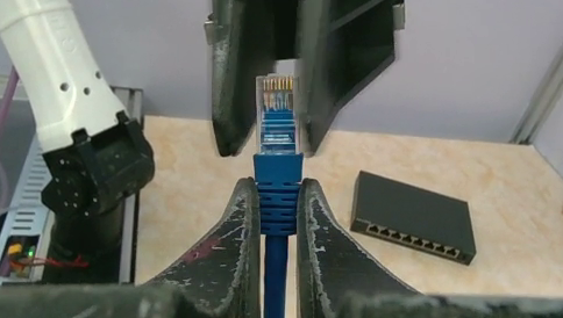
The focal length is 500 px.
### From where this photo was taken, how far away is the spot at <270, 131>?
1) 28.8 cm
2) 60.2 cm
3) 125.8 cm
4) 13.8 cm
4)

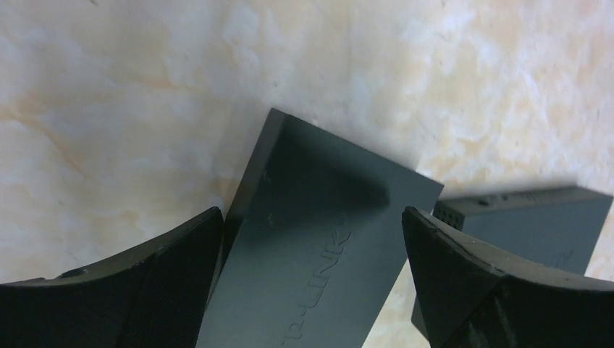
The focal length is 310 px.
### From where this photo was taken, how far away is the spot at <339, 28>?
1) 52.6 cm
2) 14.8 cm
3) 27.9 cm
2)

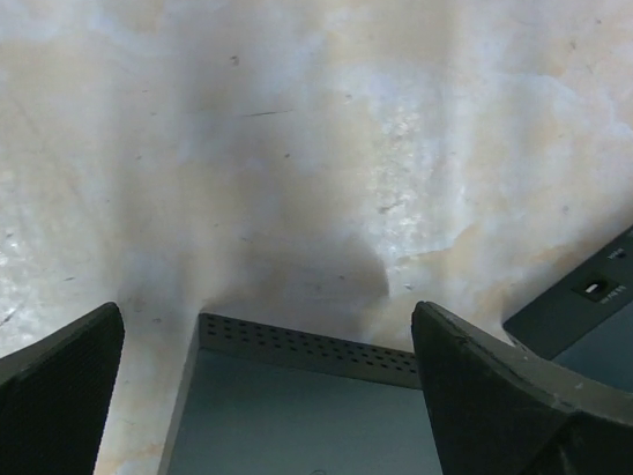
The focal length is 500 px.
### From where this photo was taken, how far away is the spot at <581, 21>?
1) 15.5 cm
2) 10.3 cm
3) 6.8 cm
1)

